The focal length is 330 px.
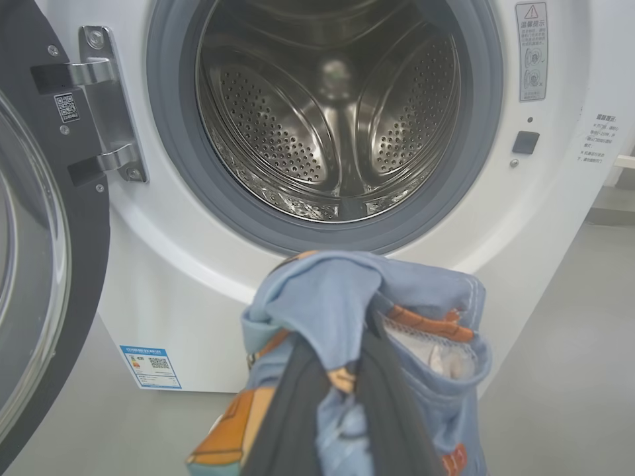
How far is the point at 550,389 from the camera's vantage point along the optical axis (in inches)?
22.05

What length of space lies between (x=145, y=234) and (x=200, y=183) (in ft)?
0.273

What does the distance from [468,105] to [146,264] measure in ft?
1.252

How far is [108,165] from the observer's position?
298 mm

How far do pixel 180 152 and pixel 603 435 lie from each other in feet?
2.508

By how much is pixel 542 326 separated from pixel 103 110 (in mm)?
860

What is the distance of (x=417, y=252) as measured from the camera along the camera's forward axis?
378 mm

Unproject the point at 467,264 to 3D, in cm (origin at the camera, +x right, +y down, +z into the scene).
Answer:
(17.9, 3.2, 37.0)

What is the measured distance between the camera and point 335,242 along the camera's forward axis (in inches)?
15.09

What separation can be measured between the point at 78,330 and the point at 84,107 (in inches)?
7.25

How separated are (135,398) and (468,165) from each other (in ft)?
2.023

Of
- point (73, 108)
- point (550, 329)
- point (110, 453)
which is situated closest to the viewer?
point (73, 108)

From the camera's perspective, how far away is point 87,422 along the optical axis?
20.66 inches

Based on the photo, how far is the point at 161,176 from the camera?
0.340 m

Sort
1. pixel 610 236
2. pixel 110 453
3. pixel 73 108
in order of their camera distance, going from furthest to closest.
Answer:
1. pixel 610 236
2. pixel 110 453
3. pixel 73 108

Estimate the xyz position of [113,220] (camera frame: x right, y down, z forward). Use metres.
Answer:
(-0.210, -0.018, 0.353)

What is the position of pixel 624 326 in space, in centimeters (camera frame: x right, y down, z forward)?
(73.6, 21.4, 68.7)

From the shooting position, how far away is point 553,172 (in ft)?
0.978

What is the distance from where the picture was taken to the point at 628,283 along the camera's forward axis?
2.684 feet

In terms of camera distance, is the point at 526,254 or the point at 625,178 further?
the point at 625,178

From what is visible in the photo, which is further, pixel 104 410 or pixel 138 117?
pixel 104 410

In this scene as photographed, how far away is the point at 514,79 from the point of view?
26.8cm

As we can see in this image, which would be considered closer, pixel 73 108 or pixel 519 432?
pixel 73 108
